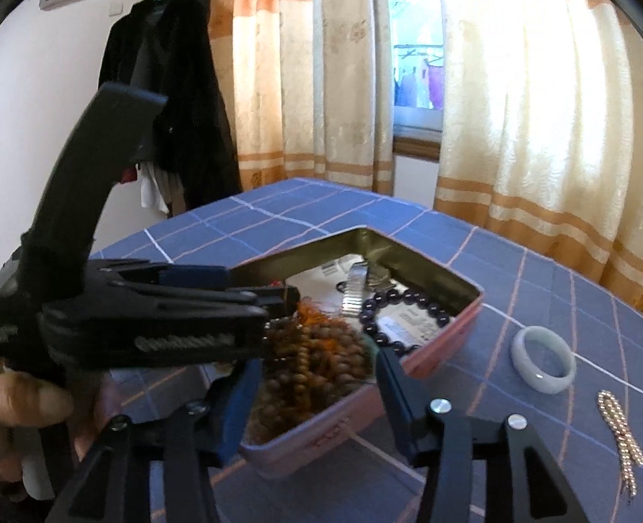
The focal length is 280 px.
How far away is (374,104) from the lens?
0.693 m

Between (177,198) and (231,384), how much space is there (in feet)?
4.422

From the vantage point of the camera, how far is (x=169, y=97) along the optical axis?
73.4cm

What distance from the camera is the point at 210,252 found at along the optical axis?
1.095ft

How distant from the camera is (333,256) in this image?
28.4 cm

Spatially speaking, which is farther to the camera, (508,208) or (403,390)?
(508,208)

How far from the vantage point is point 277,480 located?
0.112 meters

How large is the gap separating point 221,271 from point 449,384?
0.188 metres

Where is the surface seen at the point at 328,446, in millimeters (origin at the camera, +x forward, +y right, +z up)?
(123, 5, -99)

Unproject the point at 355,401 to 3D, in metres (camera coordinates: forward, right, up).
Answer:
(0.116, 0.016, -0.065)

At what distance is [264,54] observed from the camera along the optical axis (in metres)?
0.854

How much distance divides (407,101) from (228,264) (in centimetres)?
142.5

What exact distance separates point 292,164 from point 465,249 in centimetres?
83.5

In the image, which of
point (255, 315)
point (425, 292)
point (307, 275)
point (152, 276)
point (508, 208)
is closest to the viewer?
point (255, 315)

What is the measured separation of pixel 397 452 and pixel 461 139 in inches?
28.71

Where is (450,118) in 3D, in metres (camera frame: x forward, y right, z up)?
(0.588, 0.335, 0.382)

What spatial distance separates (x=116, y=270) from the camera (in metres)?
0.120

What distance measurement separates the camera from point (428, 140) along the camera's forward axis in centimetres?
76.8

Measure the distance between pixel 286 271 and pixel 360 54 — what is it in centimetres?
72.9

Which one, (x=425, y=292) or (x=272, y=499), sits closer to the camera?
(x=272, y=499)

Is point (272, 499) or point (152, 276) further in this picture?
point (152, 276)

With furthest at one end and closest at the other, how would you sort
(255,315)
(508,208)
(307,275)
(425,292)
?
1. (508,208)
2. (307,275)
3. (425,292)
4. (255,315)

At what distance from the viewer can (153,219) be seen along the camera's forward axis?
1.111 m
